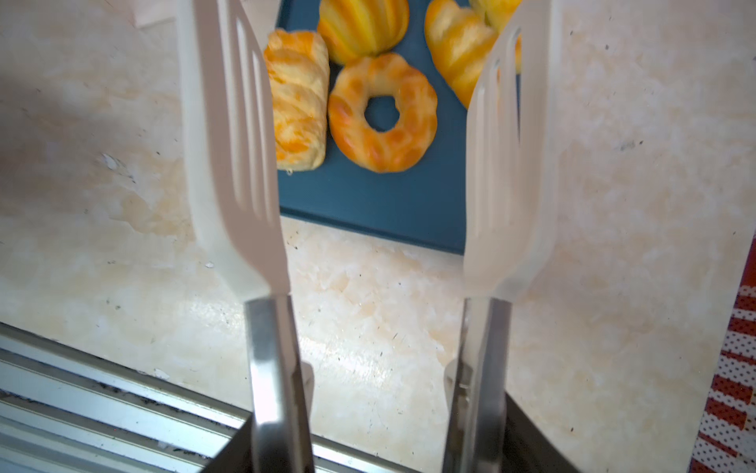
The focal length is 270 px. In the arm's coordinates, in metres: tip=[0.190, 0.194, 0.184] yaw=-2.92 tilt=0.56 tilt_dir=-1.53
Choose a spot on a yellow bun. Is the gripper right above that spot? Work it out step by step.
Yellow bun: at (387, 151)
Where the gripper would land: (360, 298)
Error right in the image ≈ 0.022 m
Error up in the image ≈ 0.130 m
Image right, in the arm's axes = (cos(yaw), sin(yaw)) = (cos(-2.92), sin(-2.92)) = (-0.976, -0.220)
Image up, in the arm's axes = (-sin(yaw), cos(yaw)) = (0.220, -0.976)
Move = error right × image right + error up × image up = 0.022 × (-0.976, -0.220) + 0.130 × (0.220, -0.976) = (0.007, -0.132) m
New position = tip + move = (0.190, 0.194) + (0.007, -0.132) = (0.197, 0.062) m
Distance to move = √(0.007² + (-0.132)²) = 0.132 m
Lined up (within 0.02 m)? 0.132 ≥ 0.02, so no
